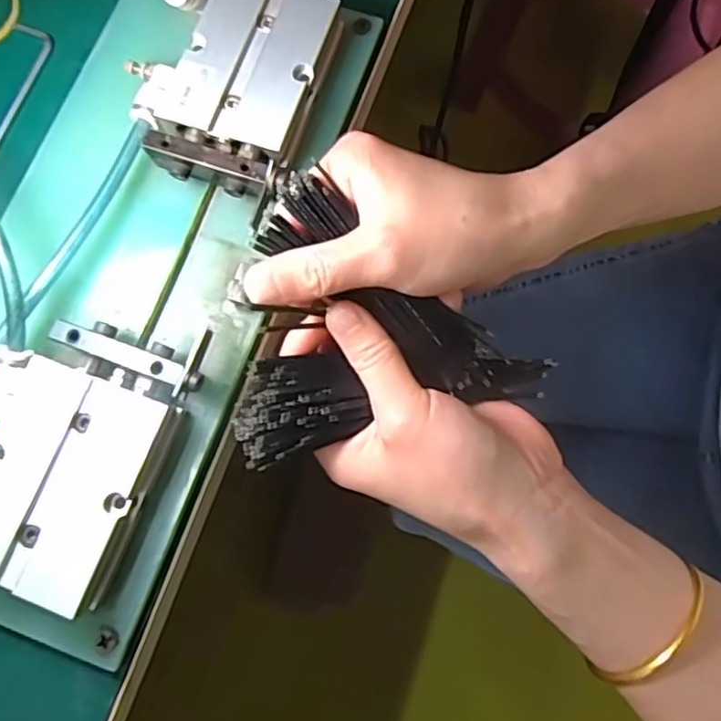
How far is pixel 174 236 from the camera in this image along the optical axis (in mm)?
270

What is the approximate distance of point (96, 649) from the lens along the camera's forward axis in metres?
0.247

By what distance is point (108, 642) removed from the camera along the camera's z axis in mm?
248

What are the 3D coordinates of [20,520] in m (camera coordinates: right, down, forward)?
(-0.117, 0.054, 0.239)

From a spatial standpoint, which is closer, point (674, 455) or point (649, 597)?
point (649, 597)

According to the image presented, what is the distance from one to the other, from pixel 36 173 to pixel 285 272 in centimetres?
13.3

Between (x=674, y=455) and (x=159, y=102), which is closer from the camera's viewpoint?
(x=159, y=102)

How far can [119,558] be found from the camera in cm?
24.6

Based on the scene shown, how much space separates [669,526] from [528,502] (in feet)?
0.982

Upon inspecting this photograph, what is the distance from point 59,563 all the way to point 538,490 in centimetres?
16.8

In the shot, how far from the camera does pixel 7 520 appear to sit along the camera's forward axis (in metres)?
0.239

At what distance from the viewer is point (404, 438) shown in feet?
0.777

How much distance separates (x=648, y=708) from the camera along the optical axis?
25.8 cm

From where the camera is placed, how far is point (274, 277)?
22.5 centimetres

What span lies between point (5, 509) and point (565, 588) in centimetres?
20.0

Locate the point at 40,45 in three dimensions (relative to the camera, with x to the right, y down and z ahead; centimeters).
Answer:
(-15.0, -14.9, 29.4)

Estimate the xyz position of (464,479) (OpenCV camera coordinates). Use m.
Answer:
(0.037, 0.041, 0.236)

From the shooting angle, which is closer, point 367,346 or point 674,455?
point 367,346

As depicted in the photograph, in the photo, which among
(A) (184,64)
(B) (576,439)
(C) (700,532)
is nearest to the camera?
(A) (184,64)

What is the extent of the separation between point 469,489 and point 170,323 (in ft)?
0.436

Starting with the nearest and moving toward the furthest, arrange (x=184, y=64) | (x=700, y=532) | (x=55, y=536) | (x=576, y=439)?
1. (x=55, y=536)
2. (x=184, y=64)
3. (x=700, y=532)
4. (x=576, y=439)

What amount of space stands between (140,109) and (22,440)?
0.440 feet

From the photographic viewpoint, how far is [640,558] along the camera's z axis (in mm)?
256
